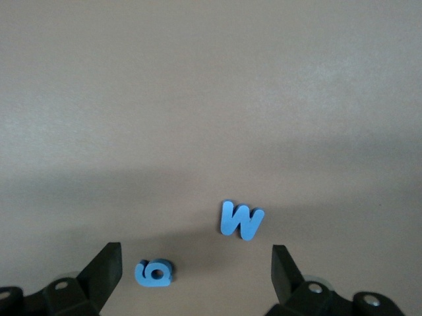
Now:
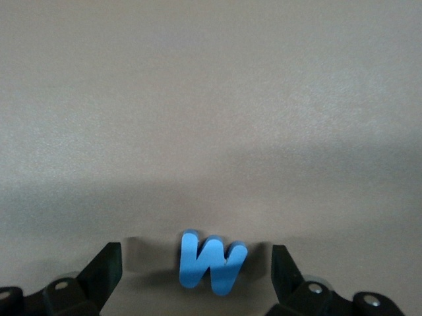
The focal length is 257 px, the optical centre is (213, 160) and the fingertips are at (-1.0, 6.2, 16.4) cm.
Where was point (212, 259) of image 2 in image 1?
[242, 218]
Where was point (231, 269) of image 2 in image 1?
[254, 224]
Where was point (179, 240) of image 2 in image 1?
[220, 205]
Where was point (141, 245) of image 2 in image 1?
[194, 207]
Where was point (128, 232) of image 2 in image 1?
[176, 201]
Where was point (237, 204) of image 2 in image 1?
[258, 183]
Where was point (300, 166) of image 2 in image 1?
[301, 160]
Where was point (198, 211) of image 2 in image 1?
[232, 187]
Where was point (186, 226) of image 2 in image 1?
[224, 196]
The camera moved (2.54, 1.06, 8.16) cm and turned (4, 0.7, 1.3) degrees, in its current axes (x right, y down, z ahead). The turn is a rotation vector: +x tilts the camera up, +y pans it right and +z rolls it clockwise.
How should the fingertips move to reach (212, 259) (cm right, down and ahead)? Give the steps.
Same point in image 1: (242, 218)
Lens distortion: small
Corrected for the turn = (242, 218) rotated by (-4, -0.7, -1.3) degrees = (241, 236)
Parallax in x = 241 − 212 = 29 px
Pixels from centre = 241 − 213 = 28 px
Depth = (focal length × move right − pixels from centre × move ahead) ÷ parallax = (257 × 2.54 − 28 × 8.16) ÷ 29 = (652.78 − 228.48) ÷ 29 = 424.3 ÷ 29 = 14.6 cm
Right of the camera = (x − centre x) × depth ÷ focal length = (212 − 213) × 14.6 ÷ 257 = -0.1 cm
Down from the camera = (y − centre y) × depth ÷ focal length = (259 − 160) × 14.6 ÷ 257 = 5.6 cm
Offset = (right, down, depth) − fingertips = (-0.1, 5.6, 14.6) − (-1.0, 6.2, 16.4) = (0.9, -0.6, -1.8) cm
Between the fingers? yes
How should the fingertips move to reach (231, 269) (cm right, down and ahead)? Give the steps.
Same point in image 1: (254, 224)
Lens distortion: small
Corrected for the turn = (254, 224) rotated by (-4, -0.7, -1.3) degrees = (253, 242)
Parallax in y = 242 − 269 = -27 px
Pixels from centre = 242 − 160 = 82 px
Depth = (focal length × move down − pixels from centre × move ahead) ÷ parallax = (257 × 1.06 − 82 × 8.16) ÷ (-27) = (272.42 − 669.12) ÷ (-27) = -396.7 ÷ (-27) = 14.7 cm
Right of the camera = (x − centre x) × depth ÷ focal length = (231 − 213) × 14.7 ÷ 257 = 1.0 cm
Down from the camera = (y − centre y) × depth ÷ focal length = (269 − 160) × 14.7 ÷ 257 = 6.2 cm
Offset = (right, down, depth) − fingertips = (1.0, 6.2, 14.7) − (-1.0, 6.2, 16.4) = (2.0, 0.0, -1.7) cm
Between the fingers? maybe
